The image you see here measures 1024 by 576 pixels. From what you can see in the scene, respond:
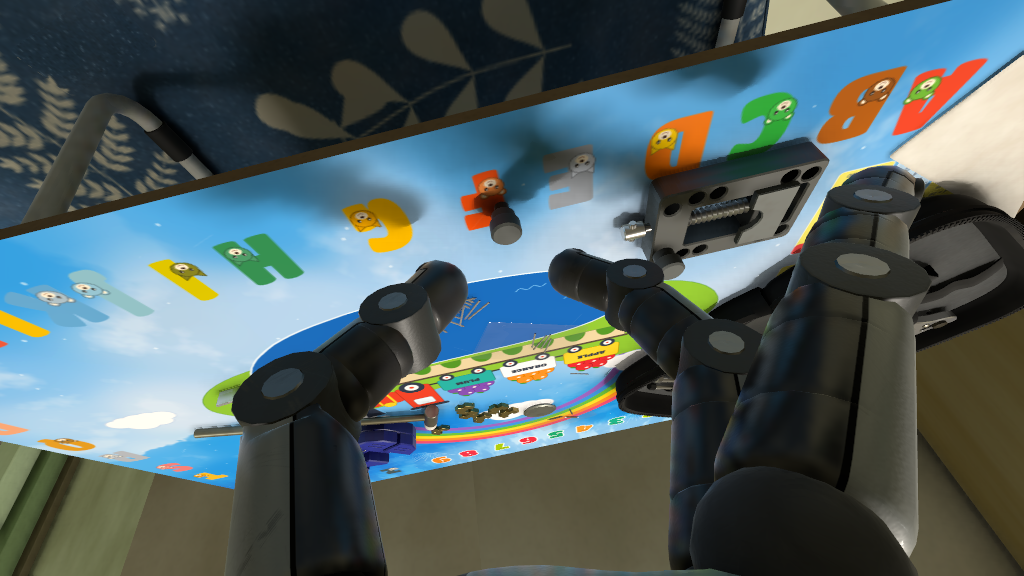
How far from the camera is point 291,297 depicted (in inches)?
7.02

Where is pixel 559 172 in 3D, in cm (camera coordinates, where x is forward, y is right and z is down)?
(14.5, 1.7, -4.2)

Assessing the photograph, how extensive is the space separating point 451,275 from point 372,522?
0.07m

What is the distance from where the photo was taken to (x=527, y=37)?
0.36m

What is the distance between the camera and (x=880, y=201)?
0.280ft

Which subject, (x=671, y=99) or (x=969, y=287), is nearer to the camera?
(x=671, y=99)

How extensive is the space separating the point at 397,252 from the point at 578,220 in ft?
0.25

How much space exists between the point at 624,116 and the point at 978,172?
181 millimetres

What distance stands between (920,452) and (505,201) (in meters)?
0.75

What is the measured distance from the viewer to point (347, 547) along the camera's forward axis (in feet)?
0.20

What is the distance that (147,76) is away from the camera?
337mm

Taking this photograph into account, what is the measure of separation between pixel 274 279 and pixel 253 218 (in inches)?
1.37

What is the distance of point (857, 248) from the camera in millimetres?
71

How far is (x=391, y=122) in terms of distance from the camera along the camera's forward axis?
15.82 inches

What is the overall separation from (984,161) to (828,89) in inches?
4.28

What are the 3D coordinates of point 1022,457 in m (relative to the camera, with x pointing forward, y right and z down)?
(0.426, 0.544, 0.181)

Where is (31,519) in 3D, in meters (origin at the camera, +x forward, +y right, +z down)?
(0.771, -0.927, 0.446)

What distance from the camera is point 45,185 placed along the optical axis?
0.826ft

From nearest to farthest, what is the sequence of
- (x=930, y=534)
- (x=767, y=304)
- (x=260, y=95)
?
(x=767, y=304) → (x=260, y=95) → (x=930, y=534)

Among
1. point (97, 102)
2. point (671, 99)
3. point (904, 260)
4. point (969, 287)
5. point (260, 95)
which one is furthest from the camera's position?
point (260, 95)

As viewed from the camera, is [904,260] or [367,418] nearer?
[904,260]

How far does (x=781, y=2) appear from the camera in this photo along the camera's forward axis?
45.3 centimetres

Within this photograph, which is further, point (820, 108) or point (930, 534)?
point (930, 534)
